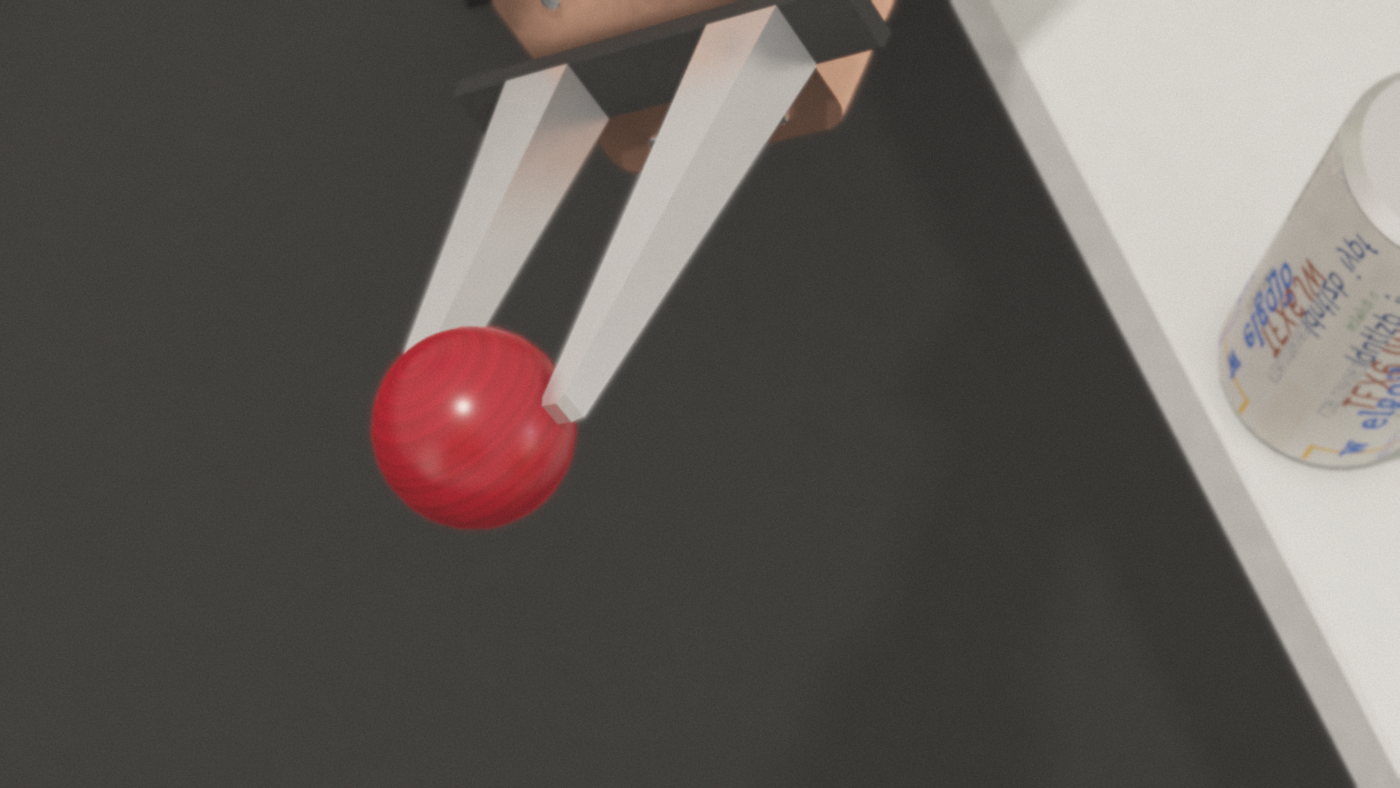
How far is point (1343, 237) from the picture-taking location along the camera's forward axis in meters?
0.662

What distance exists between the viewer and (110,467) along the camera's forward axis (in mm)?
1363

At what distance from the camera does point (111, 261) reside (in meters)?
1.422

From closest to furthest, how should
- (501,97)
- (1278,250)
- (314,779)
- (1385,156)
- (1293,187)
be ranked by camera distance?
(501,97) < (1385,156) < (1278,250) < (1293,187) < (314,779)

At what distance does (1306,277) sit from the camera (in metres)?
0.687

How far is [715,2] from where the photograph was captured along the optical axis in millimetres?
531

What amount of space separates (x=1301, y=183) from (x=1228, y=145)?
26 millimetres

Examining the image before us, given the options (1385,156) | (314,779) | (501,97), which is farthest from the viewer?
(314,779)

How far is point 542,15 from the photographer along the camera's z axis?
1.813 ft

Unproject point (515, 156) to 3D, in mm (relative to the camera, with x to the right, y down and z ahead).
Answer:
(-40, -52, 539)

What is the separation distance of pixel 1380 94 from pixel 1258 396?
109 mm

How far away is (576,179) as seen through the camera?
4.860ft

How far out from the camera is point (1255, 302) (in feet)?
2.372

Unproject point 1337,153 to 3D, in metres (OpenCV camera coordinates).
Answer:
(0.170, -0.064, 0.661)

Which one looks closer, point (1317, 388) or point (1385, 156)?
point (1385, 156)

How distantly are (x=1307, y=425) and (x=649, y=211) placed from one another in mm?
305

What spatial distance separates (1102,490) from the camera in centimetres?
142.1

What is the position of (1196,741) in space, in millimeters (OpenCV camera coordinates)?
(272, 190, 1355)

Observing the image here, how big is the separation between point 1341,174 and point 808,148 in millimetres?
864

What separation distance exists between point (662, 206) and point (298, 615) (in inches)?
34.74

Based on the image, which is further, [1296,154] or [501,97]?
[1296,154]

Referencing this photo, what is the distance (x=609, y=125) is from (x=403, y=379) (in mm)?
122
